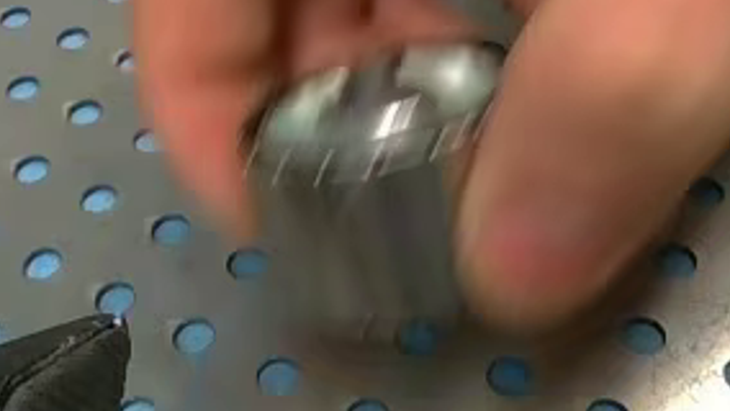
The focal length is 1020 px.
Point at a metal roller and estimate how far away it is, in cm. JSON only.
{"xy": [376, 178], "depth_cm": 13.2}
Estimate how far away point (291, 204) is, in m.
0.139
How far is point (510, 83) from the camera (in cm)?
10.9
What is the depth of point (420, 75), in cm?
13.6
